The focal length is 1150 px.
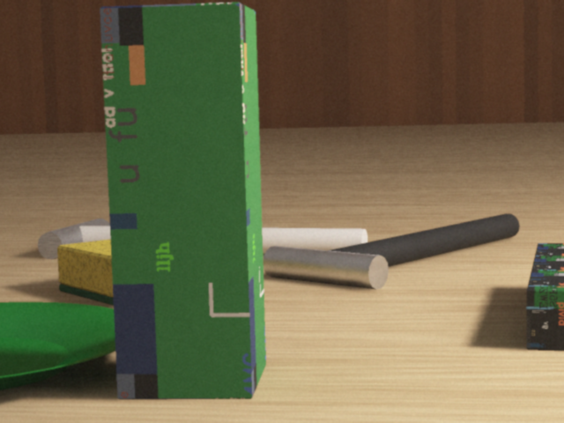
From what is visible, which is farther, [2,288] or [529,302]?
[2,288]

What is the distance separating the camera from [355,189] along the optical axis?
174.5cm

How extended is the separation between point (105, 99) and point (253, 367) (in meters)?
0.160

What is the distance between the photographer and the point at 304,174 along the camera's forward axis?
2055mm

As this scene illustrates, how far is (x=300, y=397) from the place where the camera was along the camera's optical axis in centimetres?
60.3

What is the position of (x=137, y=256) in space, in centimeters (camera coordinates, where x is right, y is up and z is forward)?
(-7.5, -2.4, 60.0)

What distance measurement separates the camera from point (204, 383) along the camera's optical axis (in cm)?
60.4

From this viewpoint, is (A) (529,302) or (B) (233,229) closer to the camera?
(B) (233,229)

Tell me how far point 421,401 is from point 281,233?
1.698ft

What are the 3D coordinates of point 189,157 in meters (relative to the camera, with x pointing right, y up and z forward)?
(-0.048, 0.028, 0.592)

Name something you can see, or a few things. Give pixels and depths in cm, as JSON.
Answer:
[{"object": "hammer", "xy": [392, 248], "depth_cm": 99.9}]

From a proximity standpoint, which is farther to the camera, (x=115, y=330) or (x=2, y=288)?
(x=2, y=288)

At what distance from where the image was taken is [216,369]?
1.978 feet

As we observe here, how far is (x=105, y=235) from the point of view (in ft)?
3.771

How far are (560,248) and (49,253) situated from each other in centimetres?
51.1

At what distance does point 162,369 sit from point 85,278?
31.3cm

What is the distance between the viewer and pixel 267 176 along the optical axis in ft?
6.690

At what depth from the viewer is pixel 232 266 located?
59.6 centimetres
